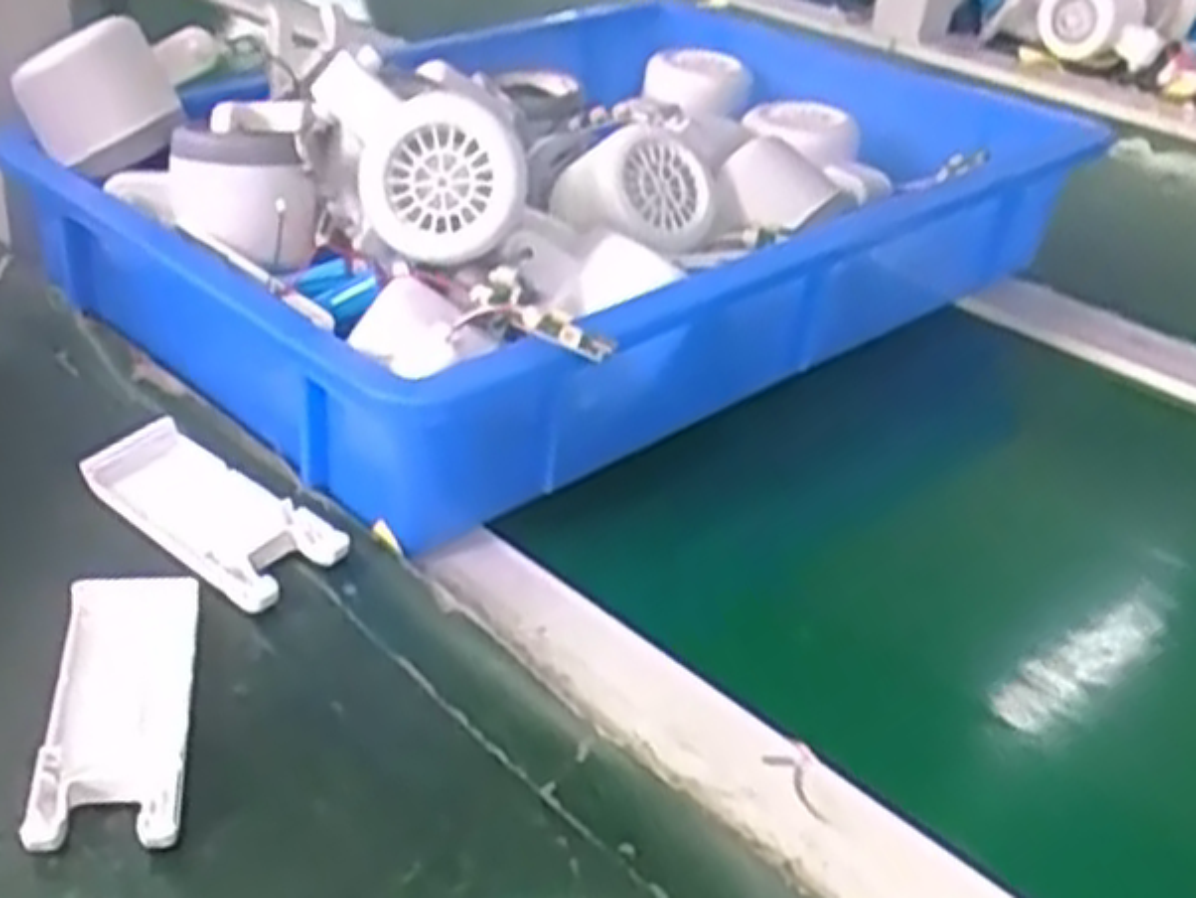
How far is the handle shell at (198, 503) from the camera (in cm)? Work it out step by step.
Endpoints: (130, 432), (333, 565)
Physical size: about 8.3 cm
Size in pixels = sqrt((333 - 130)^2 + (565 - 432)^2) = 243 px
Focal length: about 1410 px
Depth = focal length * physical size / size in pixels = 1410 * 8.3 / 243 = 48.2 cm
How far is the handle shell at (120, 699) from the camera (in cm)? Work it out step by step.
Endpoints: (83, 579), (58, 849)
Physical size: about 8.0 cm
Size in pixels = sqrt((83 - 58)^2 + (849 - 579)^2) = 271 px
Depth = focal length * physical size / size in pixels = 1410 * 8.0 / 271 = 41.6 cm
